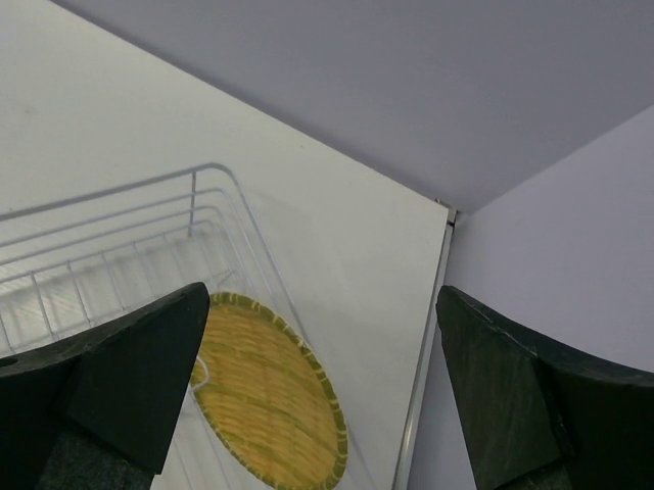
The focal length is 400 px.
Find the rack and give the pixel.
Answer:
(195, 195)

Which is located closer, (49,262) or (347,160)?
(49,262)

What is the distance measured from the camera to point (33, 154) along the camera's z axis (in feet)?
1.339

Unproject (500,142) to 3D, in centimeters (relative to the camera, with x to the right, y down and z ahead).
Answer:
(19.8, -12.1, 48.0)

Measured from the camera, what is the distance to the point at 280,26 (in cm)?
42.2

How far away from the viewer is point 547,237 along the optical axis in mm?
446

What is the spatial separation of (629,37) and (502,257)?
0.257m

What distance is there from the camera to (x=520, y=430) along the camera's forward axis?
0.266 ft

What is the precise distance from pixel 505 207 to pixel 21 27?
2.033 feet

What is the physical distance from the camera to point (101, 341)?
8.9 centimetres

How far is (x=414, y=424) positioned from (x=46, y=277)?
1.381 ft

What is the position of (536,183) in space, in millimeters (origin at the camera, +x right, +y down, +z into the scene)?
(253, -75, 501)

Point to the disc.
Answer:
[271, 392]

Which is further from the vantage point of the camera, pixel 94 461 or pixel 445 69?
pixel 445 69

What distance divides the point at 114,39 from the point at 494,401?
22.51 inches

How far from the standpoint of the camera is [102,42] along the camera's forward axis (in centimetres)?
47.6

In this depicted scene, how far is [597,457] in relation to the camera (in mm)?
60

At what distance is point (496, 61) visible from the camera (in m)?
0.393

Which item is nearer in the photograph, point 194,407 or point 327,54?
point 194,407
